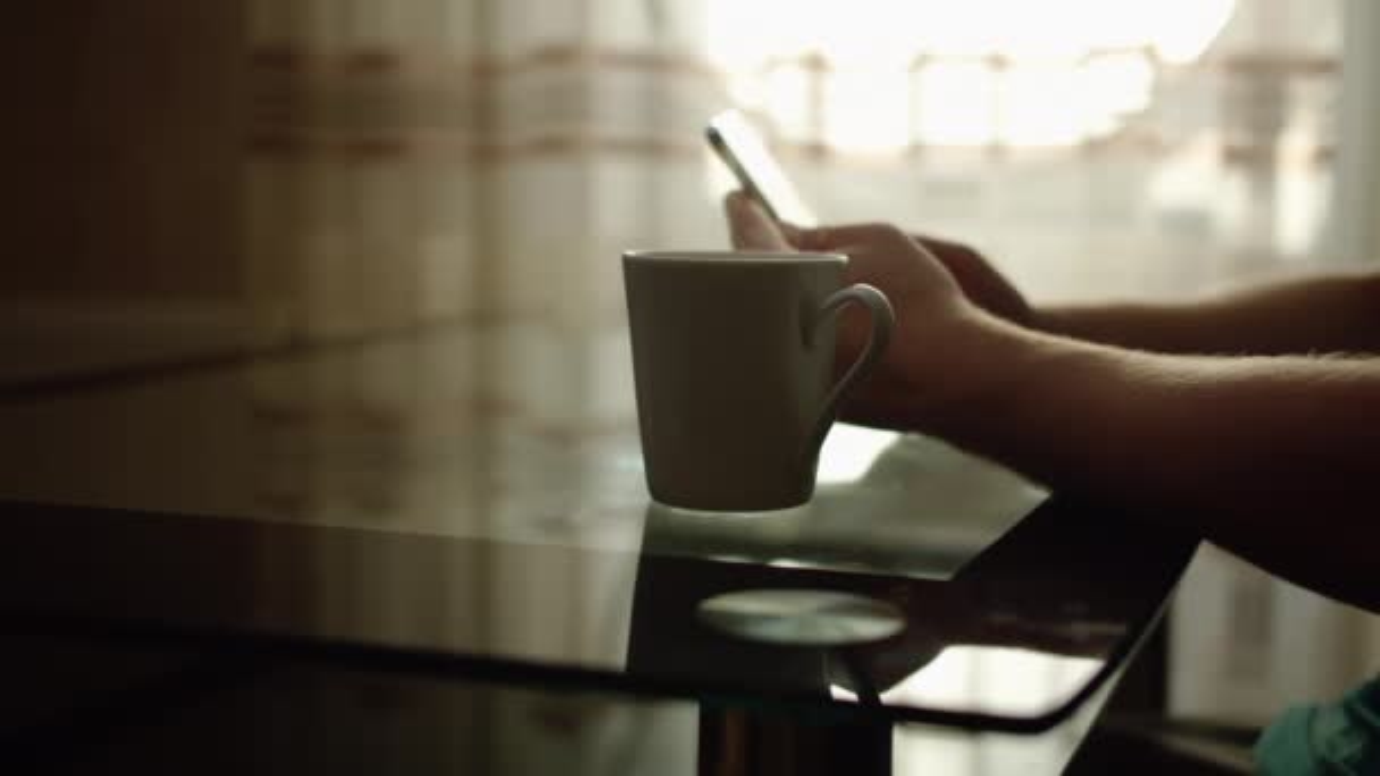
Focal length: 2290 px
how far the smartphone at x=756, y=169 from the white ceramic mug at x=741, y=370
I need it in cm. Return JSON. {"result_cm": 25.3}
distance camera the white ceramic mug at x=741, y=370
I need it in cm. Return JSON. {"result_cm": 90.9}
For this image, determine the depth of the mug rim at x=731, y=257. I need it in cm. Return JSON. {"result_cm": 92.6}
Determine whether the smartphone at x=756, y=169 is positioned farther from the camera than the spot at x=688, y=511. Return JSON. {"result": true}
Need depth of the spot at x=711, y=491 from the camera. I need it in cm. Return JSON. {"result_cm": 93.0}
How far off is the spot at x=1362, y=559 from whoever took this picture in cm? Return JSON. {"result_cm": 90.7}
